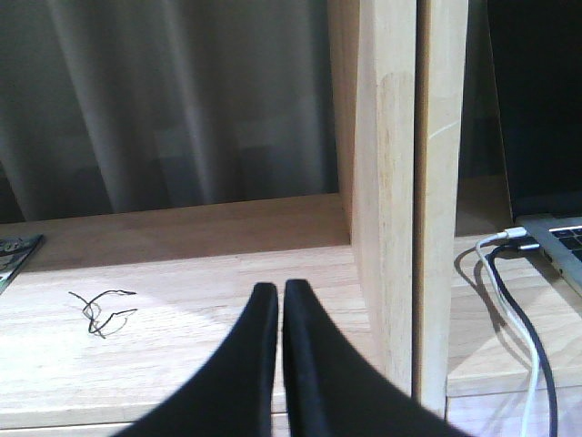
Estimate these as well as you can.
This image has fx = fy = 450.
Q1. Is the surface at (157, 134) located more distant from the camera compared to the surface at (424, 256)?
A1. yes

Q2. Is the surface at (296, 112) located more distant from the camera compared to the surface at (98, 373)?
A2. yes

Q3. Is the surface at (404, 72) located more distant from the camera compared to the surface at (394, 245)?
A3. no

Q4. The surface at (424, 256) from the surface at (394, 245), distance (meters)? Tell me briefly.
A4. The surface at (394, 245) lies at a distance from the surface at (424, 256) of about 0.021 m.

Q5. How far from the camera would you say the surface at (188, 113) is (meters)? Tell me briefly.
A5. Seen from the camera, the surface at (188, 113) lies at a depth of 0.602 m.

